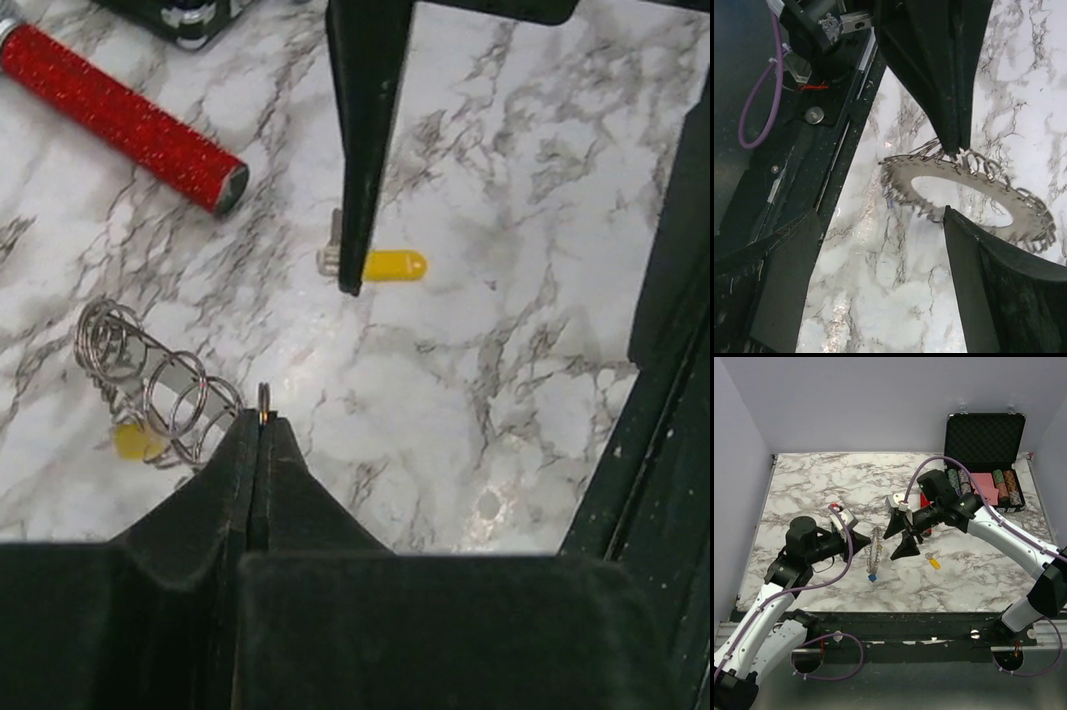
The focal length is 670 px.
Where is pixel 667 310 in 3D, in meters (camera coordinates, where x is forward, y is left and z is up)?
(0.147, -0.066, 0.009)

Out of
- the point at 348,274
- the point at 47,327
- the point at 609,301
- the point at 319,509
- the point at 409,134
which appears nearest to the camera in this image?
the point at 319,509

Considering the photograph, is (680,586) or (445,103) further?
(445,103)

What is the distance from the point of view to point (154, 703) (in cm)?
5.1

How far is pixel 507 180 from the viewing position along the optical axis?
0.495 metres

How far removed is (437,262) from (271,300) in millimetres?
116

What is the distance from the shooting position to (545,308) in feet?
1.486

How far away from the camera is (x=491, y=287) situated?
1.487 ft

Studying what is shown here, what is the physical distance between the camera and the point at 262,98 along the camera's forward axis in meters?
0.488

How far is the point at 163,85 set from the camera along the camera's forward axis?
0.475 metres

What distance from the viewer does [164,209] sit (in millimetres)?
431

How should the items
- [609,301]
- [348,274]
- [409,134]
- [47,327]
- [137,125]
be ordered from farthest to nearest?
[409,134] → [609,301] → [137,125] → [47,327] → [348,274]

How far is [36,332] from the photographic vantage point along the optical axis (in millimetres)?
379

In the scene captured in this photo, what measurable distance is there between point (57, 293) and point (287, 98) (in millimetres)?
224

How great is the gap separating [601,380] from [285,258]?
215mm

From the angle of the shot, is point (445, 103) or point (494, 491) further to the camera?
point (445, 103)

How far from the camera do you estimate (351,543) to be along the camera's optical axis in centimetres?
8.1

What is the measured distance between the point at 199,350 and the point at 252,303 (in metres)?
0.045

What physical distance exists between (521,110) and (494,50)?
0.065 metres

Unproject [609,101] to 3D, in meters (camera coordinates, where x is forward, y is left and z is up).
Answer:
(0.551, -0.202, 0.202)

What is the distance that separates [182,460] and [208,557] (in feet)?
0.983

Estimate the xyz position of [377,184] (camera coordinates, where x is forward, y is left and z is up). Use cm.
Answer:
(14.3, -0.4, 3.6)
